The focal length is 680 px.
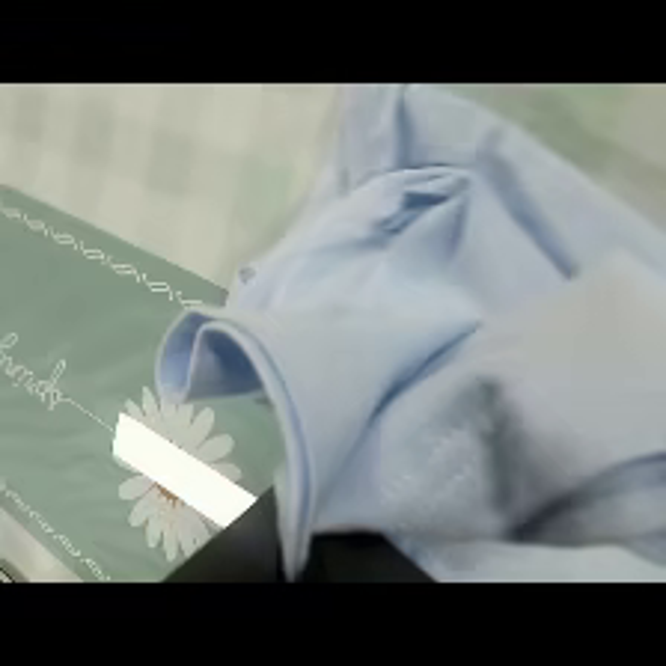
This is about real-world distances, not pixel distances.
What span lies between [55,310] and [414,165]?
0.309 metres

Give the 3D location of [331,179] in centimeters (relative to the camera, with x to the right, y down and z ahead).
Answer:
(2.2, -9.7, 34.7)

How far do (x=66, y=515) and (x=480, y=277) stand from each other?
0.384 m

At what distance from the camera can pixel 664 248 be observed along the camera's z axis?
0.864 feet

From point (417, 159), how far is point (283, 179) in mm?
82

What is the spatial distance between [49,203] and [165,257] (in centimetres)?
12.8

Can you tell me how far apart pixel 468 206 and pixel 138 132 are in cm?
23.4

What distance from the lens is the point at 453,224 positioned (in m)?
0.300

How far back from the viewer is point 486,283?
287 millimetres

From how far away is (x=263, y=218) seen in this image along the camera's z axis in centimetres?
38.2

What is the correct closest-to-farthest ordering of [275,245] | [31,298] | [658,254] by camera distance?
[658,254], [275,245], [31,298]

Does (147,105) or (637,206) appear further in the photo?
(147,105)

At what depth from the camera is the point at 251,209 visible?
387mm

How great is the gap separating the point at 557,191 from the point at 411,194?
62 millimetres

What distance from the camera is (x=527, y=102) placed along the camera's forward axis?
29.0 cm

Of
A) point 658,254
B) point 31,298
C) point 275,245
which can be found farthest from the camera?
point 31,298

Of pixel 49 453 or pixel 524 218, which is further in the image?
pixel 49 453

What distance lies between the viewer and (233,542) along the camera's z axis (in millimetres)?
149

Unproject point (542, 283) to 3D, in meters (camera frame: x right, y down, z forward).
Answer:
(0.105, -0.036, 0.282)

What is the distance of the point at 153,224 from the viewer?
43.8 cm

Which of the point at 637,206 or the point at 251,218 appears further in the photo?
the point at 251,218

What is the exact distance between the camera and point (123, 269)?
18.18 inches

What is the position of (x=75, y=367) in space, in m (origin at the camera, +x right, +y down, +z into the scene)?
(-0.159, -0.002, 0.507)
